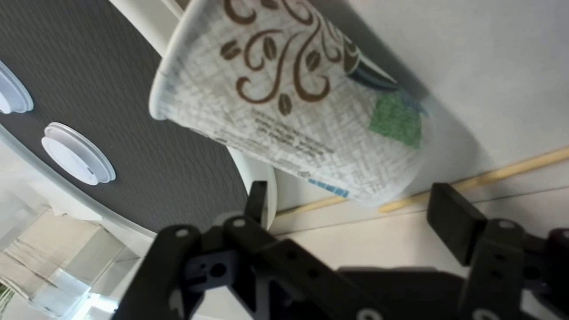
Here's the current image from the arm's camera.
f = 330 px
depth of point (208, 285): 11.4 centimetres.
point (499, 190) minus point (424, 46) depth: 3.6 centimetres.
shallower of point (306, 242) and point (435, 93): Point (435, 93).
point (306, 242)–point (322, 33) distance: 24.0 centimetres.
